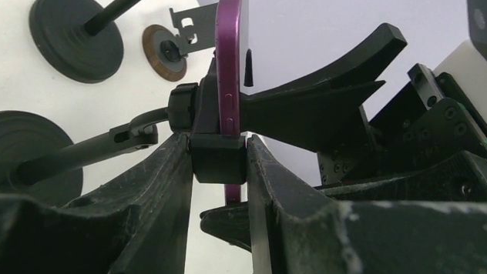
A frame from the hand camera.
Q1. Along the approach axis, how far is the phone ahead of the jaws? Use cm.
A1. 1.8 cm

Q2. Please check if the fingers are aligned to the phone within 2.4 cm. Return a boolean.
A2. False

